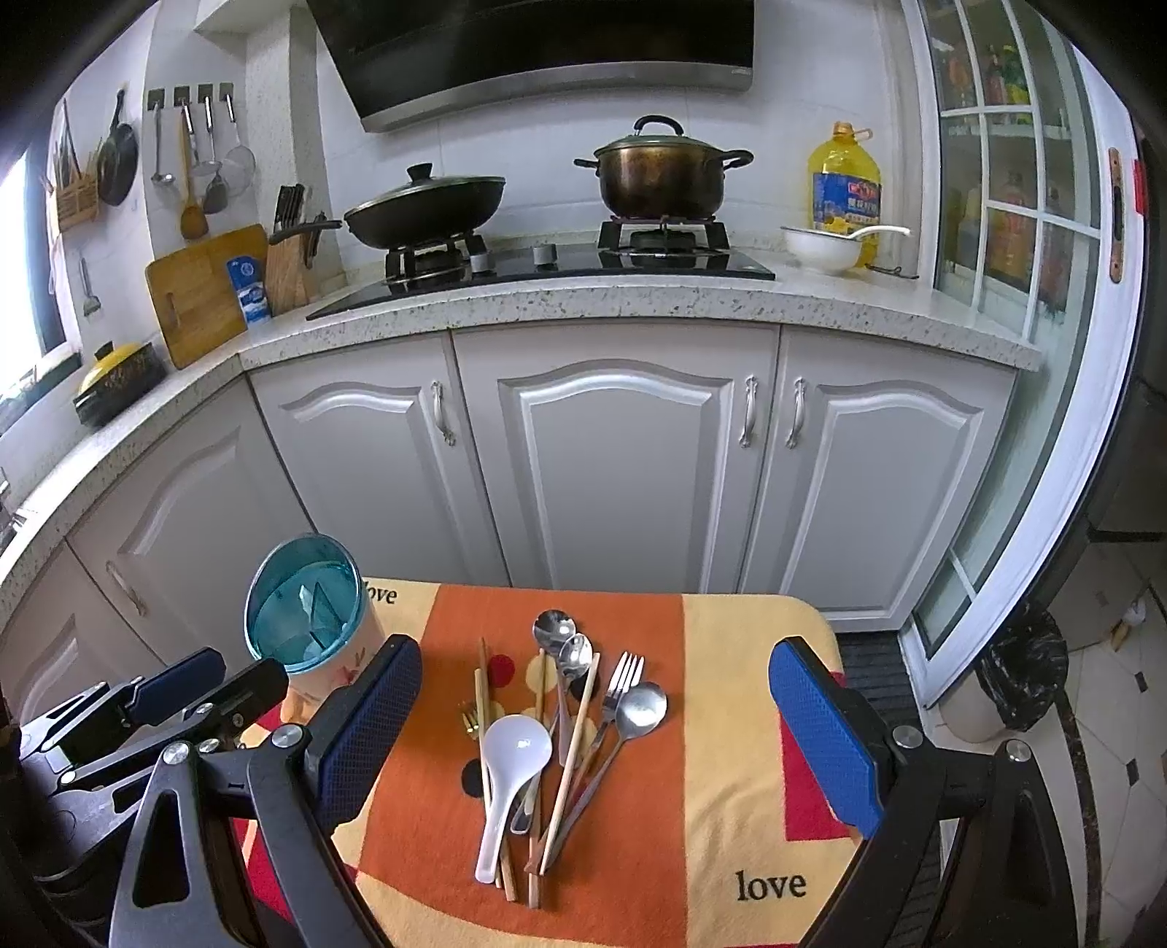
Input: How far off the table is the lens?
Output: 35.8 centimetres
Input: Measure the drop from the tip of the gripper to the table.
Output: 24.7 centimetres
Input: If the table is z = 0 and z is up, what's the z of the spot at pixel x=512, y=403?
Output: 8.9 centimetres
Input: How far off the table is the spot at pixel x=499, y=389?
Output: 11.2 centimetres
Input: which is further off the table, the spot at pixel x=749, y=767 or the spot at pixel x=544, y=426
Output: The spot at pixel x=544, y=426
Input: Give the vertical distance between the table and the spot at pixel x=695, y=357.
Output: 15.6 centimetres
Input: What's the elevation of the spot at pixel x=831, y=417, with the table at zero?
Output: 7.8 centimetres
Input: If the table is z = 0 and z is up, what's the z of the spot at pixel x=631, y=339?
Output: 18.1 centimetres
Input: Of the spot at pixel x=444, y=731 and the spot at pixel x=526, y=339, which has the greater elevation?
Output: The spot at pixel x=526, y=339
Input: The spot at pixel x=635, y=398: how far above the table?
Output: 9.3 centimetres
